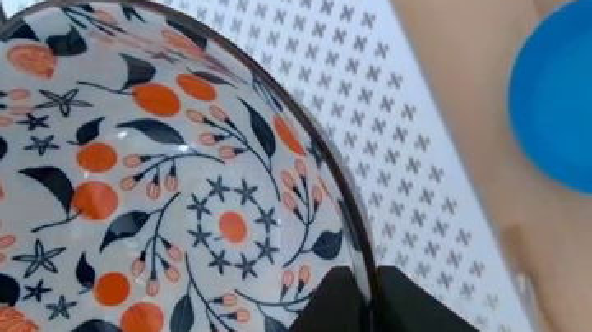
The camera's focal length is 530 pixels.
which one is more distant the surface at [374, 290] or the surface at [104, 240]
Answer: the surface at [104, 240]
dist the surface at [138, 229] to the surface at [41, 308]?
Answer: 36 mm
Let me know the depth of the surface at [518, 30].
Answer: 359 mm
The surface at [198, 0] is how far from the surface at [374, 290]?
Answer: 240 mm
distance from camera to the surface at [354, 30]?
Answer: 262 mm
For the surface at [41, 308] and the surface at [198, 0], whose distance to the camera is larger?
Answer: the surface at [198, 0]
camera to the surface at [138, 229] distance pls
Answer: 167 mm
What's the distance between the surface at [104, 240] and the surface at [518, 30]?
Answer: 307 mm
